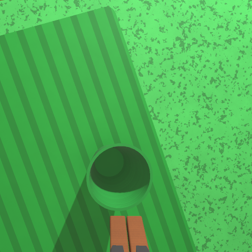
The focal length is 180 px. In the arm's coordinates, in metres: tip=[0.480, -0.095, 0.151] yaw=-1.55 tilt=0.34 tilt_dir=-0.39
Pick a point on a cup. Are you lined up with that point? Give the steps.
Cup: at (119, 176)
Spot straight below the gripper: (103, 170)
Error right in the picture ≈ 0.022 m
Error up in the picture ≈ -0.007 m
Picture right, in the arm's axes = (cos(yaw), sin(yaw)) = (cos(-1.55), sin(-1.55)) = (0.021, -1.000)
Picture up, in the arm's axes = (-sin(yaw), cos(yaw)) = (1.000, 0.021)
Move = error right × picture right + error up × picture up = 0.022 × (0.021, -1.000) + (-0.007) × (1.000, 0.021) = (-0.007, -0.022) m
Goal = tip + move = (0.480, -0.095) + (-0.007, -0.022) = (0.473, -0.117) m
Distance to move = √((-0.007)² + (-0.022)²) = 0.023 m
Lined up (within 0.02 m)? 0.023 ≥ 0.02, so no
